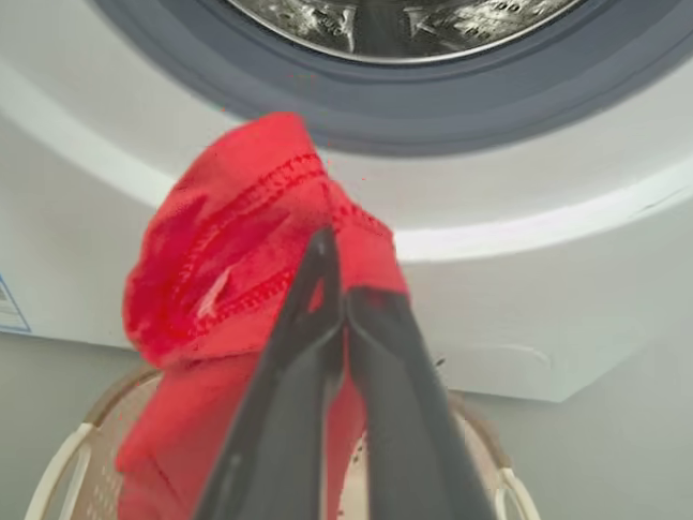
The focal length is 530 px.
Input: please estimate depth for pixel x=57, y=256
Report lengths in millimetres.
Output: 392 millimetres
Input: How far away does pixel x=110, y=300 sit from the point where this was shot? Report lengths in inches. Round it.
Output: 17 inches
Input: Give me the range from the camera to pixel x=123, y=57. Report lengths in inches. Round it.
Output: 11 inches
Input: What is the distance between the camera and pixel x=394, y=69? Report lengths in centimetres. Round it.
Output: 35 centimetres
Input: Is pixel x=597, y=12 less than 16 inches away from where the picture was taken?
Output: yes
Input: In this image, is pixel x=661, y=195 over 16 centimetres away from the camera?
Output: yes
